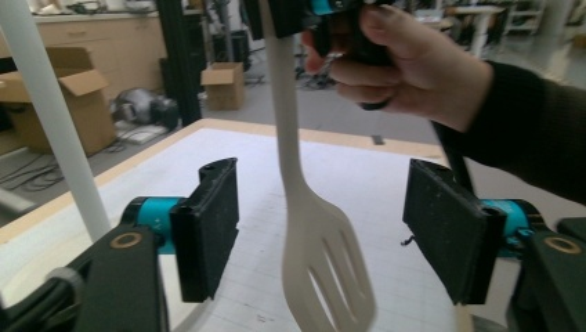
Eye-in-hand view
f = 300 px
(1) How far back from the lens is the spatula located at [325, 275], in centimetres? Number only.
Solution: 17.4
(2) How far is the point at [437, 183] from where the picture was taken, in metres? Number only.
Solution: 0.087
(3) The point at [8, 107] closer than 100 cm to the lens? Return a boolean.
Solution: false
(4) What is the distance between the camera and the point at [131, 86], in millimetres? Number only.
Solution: 2859
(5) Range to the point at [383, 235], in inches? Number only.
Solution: 14.2
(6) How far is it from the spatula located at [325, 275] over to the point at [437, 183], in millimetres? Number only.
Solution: 108
